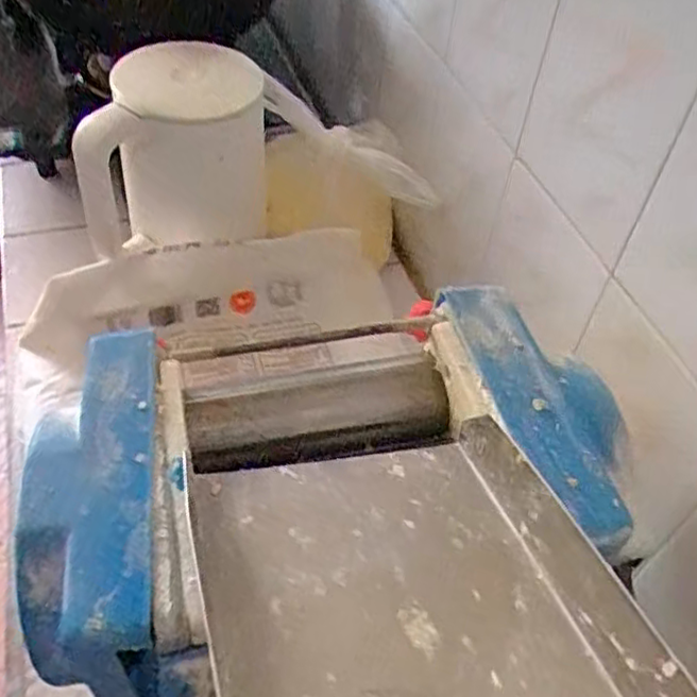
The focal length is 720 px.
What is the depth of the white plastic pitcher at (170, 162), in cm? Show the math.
Edge pixels: (170, 41), (170, 246)
Real span ≈ 19.2 cm
Apparent span = 246 − 41 = 205 px
Distance from the camera = focal length × real span ÷ apparent span = 720 × 19.2 ÷ 205 = 67.4 cm
